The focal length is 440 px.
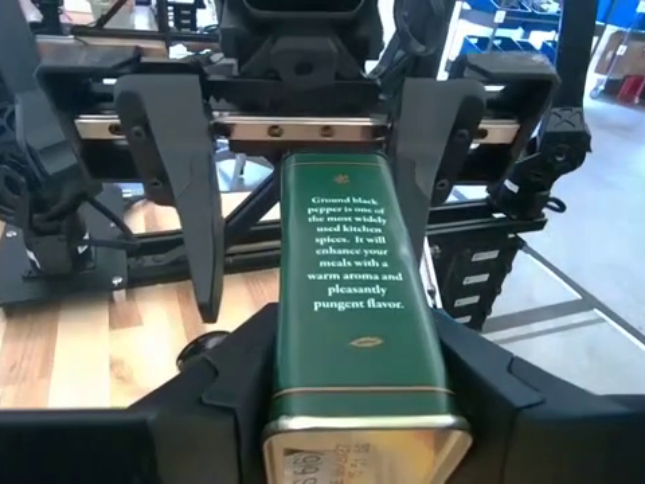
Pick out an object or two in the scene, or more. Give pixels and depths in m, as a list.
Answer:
- green pepper tin (362, 335): 0.075 m

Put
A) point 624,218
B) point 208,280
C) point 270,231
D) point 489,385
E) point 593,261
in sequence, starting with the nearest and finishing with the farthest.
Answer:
point 489,385, point 208,280, point 270,231, point 593,261, point 624,218

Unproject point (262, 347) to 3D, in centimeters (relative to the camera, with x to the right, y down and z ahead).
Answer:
(-1.1, 1.9, 7.8)

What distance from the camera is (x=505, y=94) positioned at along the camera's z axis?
0.17 metres

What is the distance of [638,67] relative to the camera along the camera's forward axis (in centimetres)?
461.7

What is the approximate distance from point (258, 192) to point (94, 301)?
198 mm

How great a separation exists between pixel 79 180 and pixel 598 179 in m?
3.53

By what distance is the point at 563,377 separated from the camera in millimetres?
1514

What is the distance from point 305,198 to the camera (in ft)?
0.34

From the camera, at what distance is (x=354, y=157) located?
4.60 inches

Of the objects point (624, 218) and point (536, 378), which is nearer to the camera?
point (536, 378)

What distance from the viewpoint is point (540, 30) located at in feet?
13.42

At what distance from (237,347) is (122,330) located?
372 mm

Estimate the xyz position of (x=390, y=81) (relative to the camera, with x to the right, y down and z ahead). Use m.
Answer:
(0.066, -0.157, 0.430)

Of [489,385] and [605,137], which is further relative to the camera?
[605,137]

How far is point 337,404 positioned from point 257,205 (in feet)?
1.30

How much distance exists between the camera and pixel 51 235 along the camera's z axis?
0.39m

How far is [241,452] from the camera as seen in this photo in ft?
0.20
